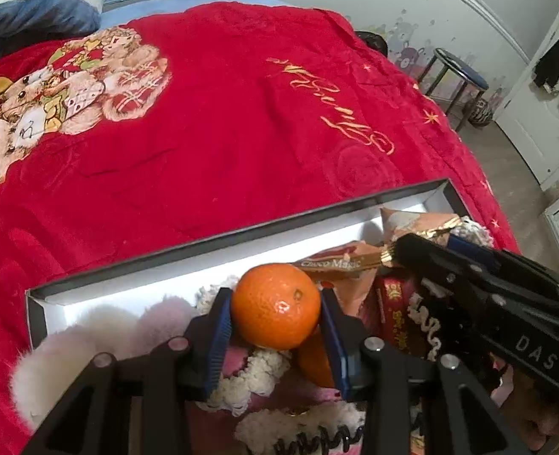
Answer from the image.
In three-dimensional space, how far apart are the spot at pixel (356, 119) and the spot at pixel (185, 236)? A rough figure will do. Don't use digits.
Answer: Twenty-one centimetres
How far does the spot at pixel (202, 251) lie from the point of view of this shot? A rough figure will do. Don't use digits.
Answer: Thirteen centimetres
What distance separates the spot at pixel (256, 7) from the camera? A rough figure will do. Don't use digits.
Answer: Thirty-seven centimetres
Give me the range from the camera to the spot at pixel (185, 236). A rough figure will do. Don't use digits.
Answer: Sixteen centimetres
